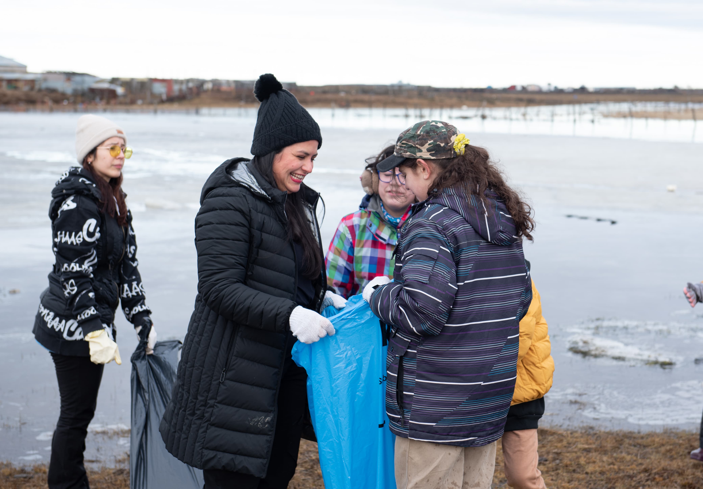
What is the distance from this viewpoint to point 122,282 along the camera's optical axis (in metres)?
3.15

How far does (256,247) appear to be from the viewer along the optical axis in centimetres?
215

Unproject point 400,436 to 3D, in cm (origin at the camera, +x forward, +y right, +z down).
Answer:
(208, 16, 62)

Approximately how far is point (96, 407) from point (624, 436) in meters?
3.49

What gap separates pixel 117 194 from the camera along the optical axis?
3039 mm

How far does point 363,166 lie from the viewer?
729 inches

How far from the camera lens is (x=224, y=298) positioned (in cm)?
205

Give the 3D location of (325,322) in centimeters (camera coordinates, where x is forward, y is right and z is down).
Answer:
(212, -9, 26)

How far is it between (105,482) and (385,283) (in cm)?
204

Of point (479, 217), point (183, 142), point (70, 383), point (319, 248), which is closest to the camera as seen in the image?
point (479, 217)

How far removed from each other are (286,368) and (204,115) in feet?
243

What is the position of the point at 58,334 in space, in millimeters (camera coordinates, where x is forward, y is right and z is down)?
(2801, -1278, 394)

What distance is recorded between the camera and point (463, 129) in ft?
150

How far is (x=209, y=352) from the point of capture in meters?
2.15

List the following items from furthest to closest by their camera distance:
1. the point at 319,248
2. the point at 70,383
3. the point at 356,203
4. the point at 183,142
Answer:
the point at 183,142
the point at 356,203
the point at 70,383
the point at 319,248

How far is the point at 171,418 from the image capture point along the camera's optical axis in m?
2.26

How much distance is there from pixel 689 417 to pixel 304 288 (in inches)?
128

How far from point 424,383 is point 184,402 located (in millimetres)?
834

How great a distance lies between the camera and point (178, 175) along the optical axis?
51.3 ft

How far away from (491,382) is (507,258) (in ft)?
1.30

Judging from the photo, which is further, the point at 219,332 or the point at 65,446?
the point at 65,446

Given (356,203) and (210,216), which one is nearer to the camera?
(210,216)

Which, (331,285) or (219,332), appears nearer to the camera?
(219,332)
